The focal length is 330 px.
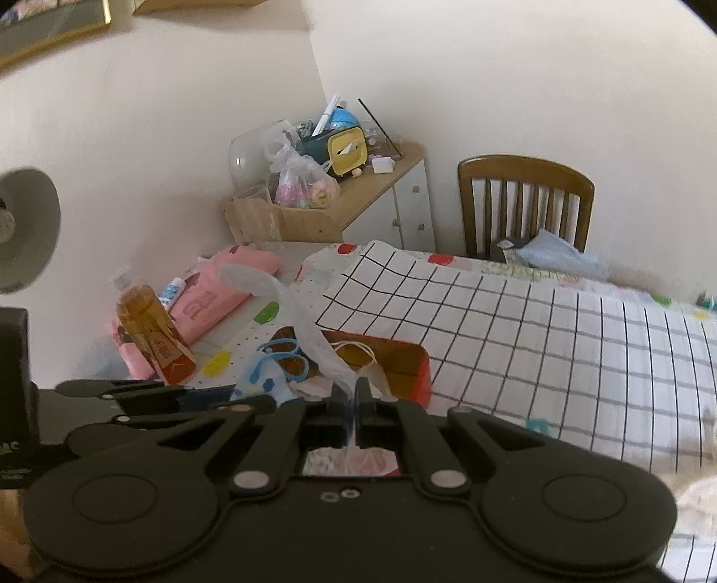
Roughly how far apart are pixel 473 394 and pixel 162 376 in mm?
417

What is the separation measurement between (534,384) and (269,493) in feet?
1.148

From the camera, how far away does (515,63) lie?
71.1cm

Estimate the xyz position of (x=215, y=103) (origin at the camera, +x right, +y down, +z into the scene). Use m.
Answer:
(-0.361, -0.536, 0.709)

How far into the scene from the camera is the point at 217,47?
2.133ft

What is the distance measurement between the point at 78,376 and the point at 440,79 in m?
1.282

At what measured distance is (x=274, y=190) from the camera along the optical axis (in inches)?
29.42

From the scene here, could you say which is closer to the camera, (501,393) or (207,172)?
(501,393)

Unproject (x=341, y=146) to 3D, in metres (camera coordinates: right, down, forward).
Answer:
(-0.031, -0.461, 0.882)

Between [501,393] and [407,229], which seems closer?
[501,393]

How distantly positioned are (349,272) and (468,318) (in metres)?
0.201

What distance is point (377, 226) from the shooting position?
2.703ft

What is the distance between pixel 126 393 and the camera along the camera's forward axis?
181 millimetres

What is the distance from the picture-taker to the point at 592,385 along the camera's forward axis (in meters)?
0.294

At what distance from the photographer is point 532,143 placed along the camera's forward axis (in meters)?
0.852

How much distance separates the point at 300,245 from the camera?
70.5 cm

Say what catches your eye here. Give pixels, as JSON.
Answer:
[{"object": "thin white plastic bag", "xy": [309, 332]}]

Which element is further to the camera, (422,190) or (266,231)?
(422,190)
